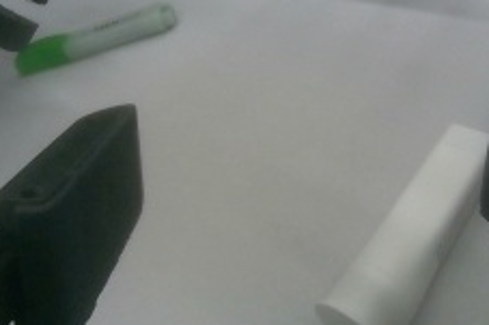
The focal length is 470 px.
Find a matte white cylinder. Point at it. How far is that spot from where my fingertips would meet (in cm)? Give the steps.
Where the fingertips would meet: at (305, 126), depth ~ 11.2 cm
Matte white cylinder: at (365, 311), depth ~ 13.4 cm
Ahead = object depth - fingertip depth = 13.4 - 11.2 = 2.2 cm
Right of the fingertips ~ 1.9 cm
Down from the fingertips ~ 5.4 cm
Total distance = sqrt(ahead**2 + right**2 + down**2) = sqrt(2.2**2 + 1.9**2 + 5.4**2) = 6.1 cm
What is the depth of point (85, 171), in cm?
7.2
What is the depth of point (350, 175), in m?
0.203
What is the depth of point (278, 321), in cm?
16.4
